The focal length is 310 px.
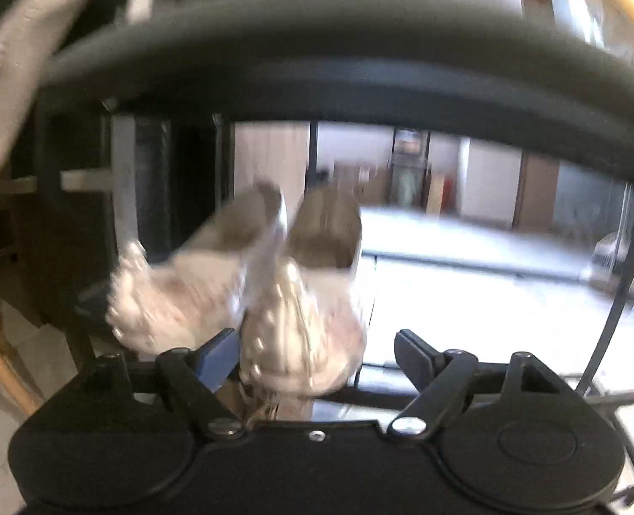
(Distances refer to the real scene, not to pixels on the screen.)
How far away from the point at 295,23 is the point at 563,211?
108.95 inches

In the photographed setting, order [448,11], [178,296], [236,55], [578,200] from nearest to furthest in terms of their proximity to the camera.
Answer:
[448,11], [236,55], [178,296], [578,200]

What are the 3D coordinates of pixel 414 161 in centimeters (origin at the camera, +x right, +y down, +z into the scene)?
(87.0, -86.1, 263.8)

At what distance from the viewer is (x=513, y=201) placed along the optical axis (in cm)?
214.3

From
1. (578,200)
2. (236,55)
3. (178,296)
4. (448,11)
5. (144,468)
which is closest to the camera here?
(144,468)

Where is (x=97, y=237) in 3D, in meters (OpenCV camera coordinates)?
(-0.300, -0.029, 0.355)

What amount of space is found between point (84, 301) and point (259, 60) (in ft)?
0.870

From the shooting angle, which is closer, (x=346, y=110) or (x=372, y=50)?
(x=372, y=50)

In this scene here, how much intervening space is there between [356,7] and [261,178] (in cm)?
54.1

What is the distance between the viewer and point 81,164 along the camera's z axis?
32.7 cm

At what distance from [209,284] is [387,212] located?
2.448m

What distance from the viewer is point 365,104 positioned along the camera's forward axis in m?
0.295

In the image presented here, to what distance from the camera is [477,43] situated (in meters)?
0.106

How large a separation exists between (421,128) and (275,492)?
16.26 inches

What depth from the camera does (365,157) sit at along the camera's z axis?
268.5 centimetres

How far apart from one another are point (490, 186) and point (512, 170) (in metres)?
0.237

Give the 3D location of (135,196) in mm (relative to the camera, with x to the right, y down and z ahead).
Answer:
(-238, -81, 359)

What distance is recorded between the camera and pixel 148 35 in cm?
13.2

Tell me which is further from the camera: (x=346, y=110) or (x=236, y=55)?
(x=346, y=110)

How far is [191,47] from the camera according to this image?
132 mm

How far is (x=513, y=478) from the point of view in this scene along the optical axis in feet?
0.116

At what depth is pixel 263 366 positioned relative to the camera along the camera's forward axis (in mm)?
148
